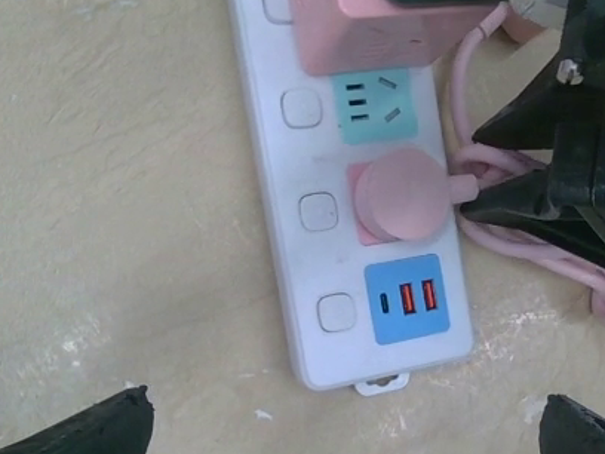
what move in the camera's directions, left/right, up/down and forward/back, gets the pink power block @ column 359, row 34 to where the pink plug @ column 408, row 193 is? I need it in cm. Right by 1.8cm, down by 4.7cm, forward by 4.0cm.
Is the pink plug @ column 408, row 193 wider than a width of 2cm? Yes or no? Yes.
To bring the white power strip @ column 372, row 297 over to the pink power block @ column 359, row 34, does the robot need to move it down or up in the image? Up.
